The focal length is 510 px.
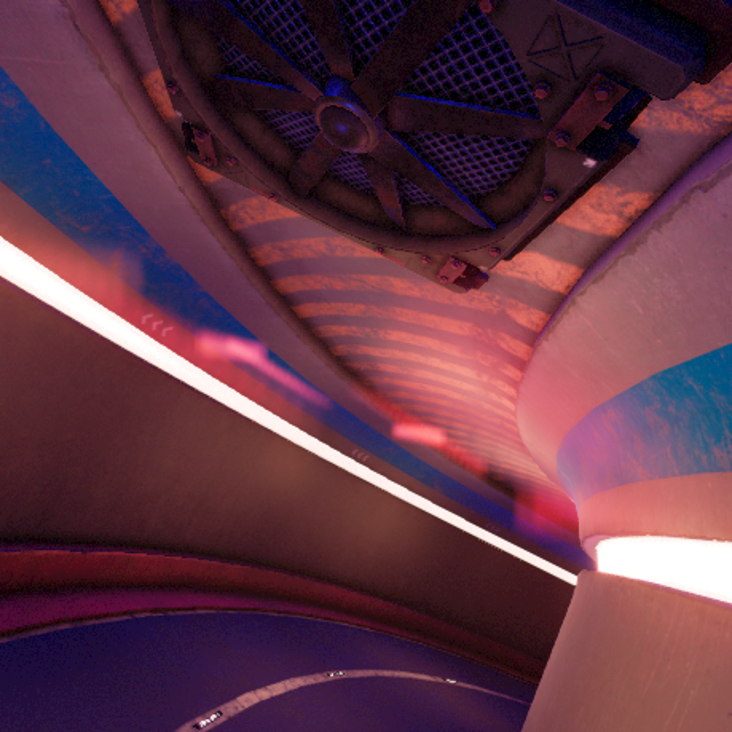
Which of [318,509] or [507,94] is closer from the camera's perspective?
[507,94]

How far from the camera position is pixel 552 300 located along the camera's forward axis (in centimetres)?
958

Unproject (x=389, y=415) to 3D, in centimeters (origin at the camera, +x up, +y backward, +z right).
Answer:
(-260, -2612, 115)

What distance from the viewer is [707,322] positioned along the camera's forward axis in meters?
6.32

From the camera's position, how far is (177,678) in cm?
1378

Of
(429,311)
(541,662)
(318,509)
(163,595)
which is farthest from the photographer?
(541,662)

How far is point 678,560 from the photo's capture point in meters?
8.73

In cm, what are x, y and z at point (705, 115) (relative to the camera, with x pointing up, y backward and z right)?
(238, -526, 324)

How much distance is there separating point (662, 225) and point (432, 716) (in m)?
21.8

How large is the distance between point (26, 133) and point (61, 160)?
31.0 inches

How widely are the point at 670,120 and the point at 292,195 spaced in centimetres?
557

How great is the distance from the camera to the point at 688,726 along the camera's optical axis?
20.6 feet

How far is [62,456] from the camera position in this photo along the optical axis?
14.6 metres

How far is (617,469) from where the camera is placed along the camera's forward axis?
1018cm

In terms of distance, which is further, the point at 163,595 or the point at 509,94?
the point at 163,595

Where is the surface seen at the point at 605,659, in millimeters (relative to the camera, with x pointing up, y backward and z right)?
(-5193, -8936, 4191)

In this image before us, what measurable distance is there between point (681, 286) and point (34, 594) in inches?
688

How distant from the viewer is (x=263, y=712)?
14298mm

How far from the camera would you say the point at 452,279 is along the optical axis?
8854mm

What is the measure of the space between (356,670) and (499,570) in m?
20.1

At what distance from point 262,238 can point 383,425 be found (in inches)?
616

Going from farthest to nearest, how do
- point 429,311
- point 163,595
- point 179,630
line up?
point 163,595 → point 179,630 → point 429,311

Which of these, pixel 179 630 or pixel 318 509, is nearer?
pixel 179 630
